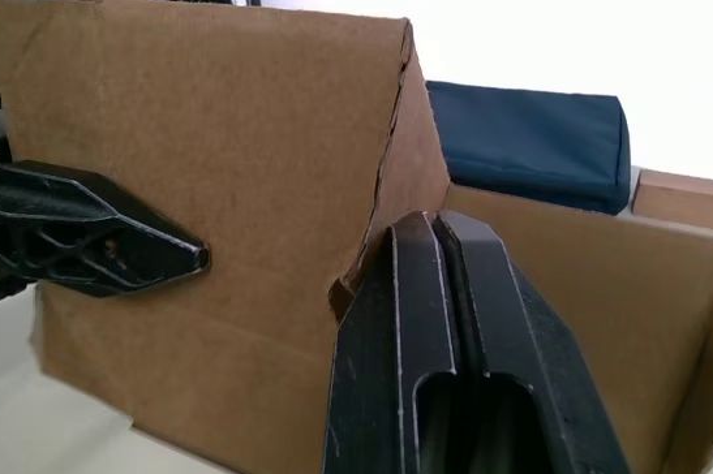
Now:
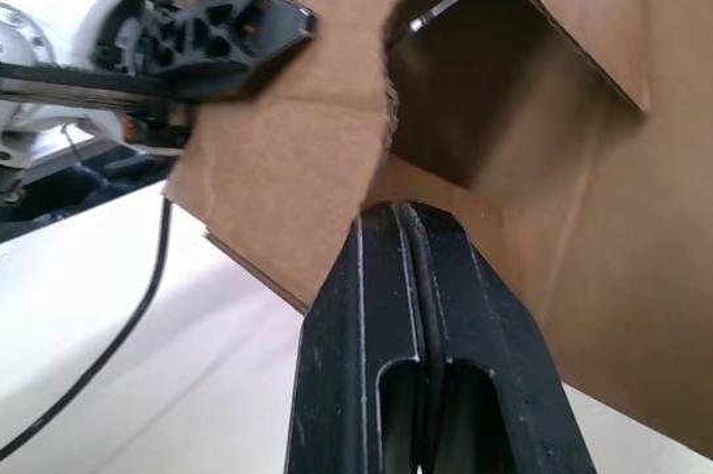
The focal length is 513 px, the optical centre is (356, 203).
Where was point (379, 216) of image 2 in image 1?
on the gripper
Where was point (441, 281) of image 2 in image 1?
on the gripper
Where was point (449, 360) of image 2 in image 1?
on the gripper
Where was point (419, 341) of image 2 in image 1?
on the gripper
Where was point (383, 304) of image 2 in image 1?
on the gripper
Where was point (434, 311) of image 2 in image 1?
on the gripper
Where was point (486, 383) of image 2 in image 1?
on the gripper
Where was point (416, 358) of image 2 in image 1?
on the gripper
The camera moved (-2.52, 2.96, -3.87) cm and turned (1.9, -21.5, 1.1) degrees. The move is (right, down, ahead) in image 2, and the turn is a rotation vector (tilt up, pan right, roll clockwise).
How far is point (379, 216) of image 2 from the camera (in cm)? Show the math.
Match in image 1: it moves with the camera, so can't triangulate
Depth by eye ≈ 8.9 cm
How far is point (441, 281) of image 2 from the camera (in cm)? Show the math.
Match in image 1: it moves with the camera, so can't triangulate
Depth by eye ≈ 6.8 cm
